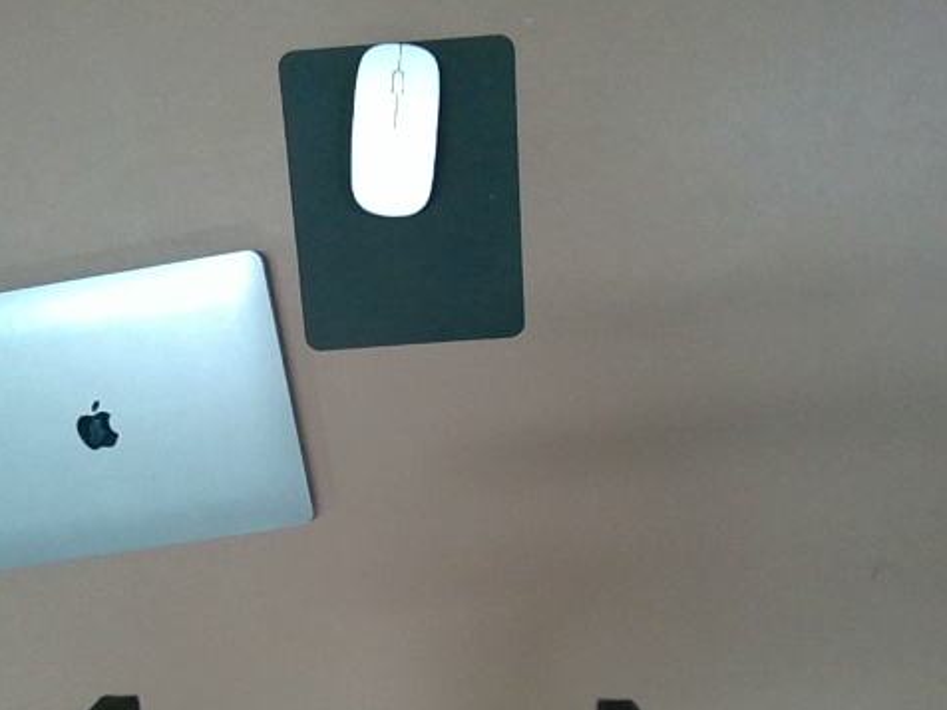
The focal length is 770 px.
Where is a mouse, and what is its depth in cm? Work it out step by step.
Pixel: (394, 100)
Opposite edges: (394, 44), (394, 215)
Size in pixels = 215 − 44 = 171 px
True size ≈ 11.3 cm
Depth = focal length × true size / size in pixels = 770 × 11.3 / 171 = 50.9 cm
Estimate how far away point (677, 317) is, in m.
0.580
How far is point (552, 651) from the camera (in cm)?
64.9
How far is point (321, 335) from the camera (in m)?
0.582
